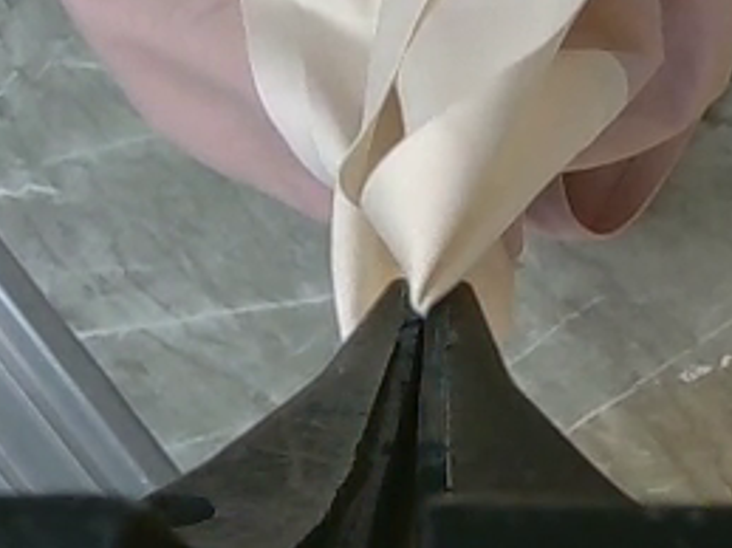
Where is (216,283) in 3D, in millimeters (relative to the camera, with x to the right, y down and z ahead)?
(-40, 2, 305)

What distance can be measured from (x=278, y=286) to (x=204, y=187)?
0.106 feet

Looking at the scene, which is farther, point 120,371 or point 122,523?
point 120,371

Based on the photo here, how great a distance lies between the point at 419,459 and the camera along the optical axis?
93 mm

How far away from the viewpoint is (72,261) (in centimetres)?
32.1

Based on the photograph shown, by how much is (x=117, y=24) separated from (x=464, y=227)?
125 millimetres

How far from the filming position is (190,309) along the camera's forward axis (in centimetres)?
31.1

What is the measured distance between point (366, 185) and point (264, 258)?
0.465 ft

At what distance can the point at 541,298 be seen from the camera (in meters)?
0.270

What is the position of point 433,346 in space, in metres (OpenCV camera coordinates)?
(0.007, 0.007, 0.119)

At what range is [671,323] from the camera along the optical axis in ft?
0.852

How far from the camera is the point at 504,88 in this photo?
0.156 meters

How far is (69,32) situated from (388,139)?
0.158 metres

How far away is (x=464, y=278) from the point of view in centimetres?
14.5

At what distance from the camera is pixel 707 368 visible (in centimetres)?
26.0

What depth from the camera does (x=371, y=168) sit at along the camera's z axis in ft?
0.530

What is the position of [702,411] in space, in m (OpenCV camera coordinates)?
(0.081, 0.033, 0.265)

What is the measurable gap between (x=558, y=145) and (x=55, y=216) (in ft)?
0.629

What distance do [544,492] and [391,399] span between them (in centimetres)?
2.6
